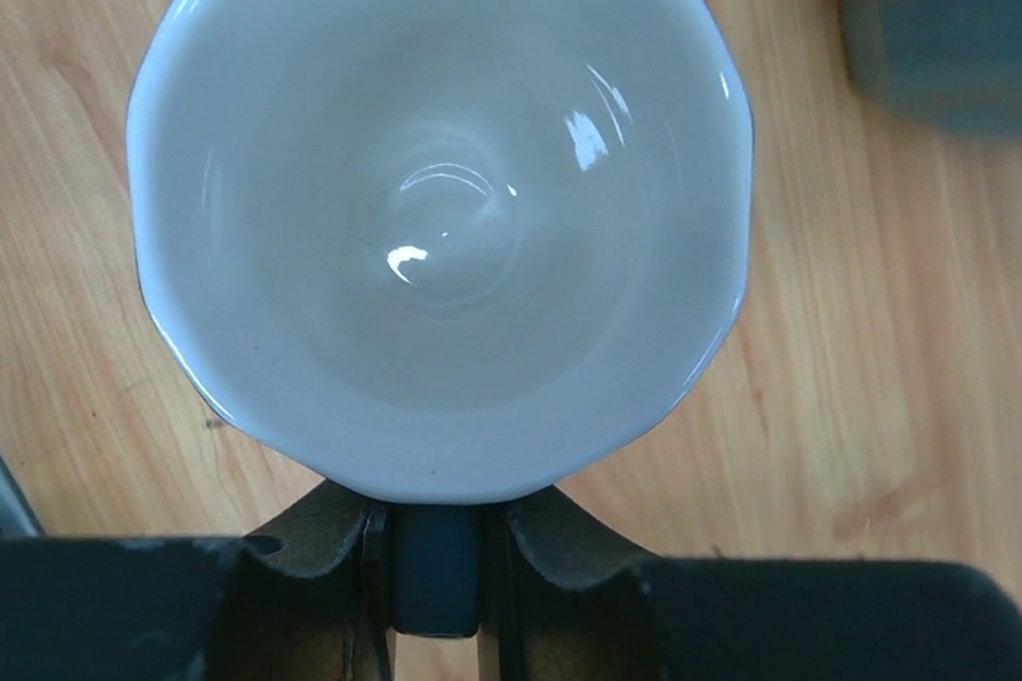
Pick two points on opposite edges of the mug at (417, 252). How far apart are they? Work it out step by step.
True span ≈ 7.7 cm
Edges: (137, 252), (746, 252)
Span in pixels = 746 − 137 = 609 px
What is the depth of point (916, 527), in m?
0.23
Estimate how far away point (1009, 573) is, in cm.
23.3
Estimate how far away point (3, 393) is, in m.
0.20
